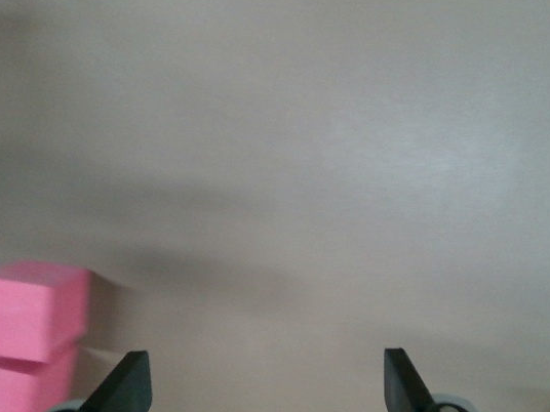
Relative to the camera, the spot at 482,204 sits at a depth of 35 centimeters.
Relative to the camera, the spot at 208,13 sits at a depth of 34 centimeters.
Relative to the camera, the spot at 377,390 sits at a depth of 37 centimeters.
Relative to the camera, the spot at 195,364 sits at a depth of 37 centimeters.
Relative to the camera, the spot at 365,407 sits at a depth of 37 centimeters.
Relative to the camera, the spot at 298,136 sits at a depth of 35 centimeters.
